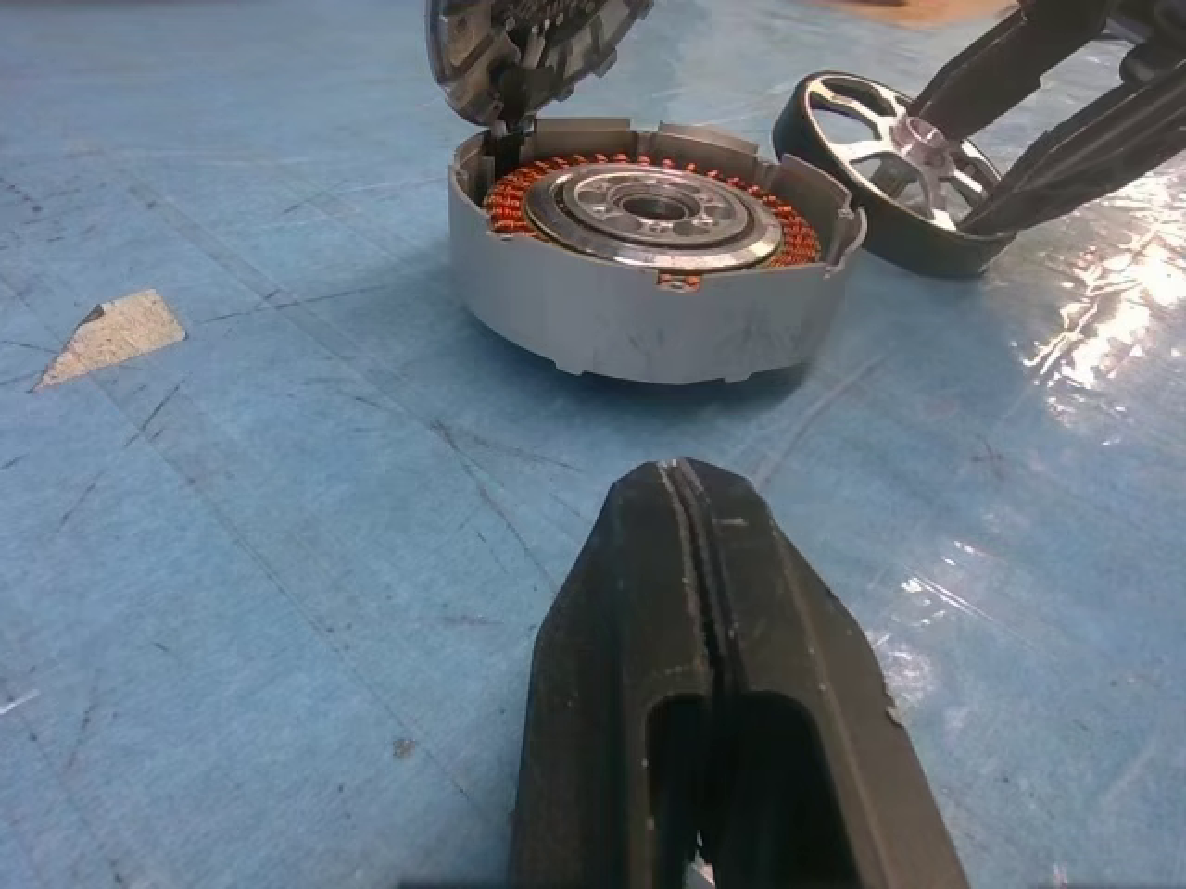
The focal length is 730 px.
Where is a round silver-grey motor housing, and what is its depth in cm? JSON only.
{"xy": [643, 286], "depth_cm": 13.2}
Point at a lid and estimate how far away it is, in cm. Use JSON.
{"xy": [504, 56], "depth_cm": 16.5}
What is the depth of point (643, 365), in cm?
14.3
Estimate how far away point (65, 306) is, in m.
0.162
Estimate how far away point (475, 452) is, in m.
0.139
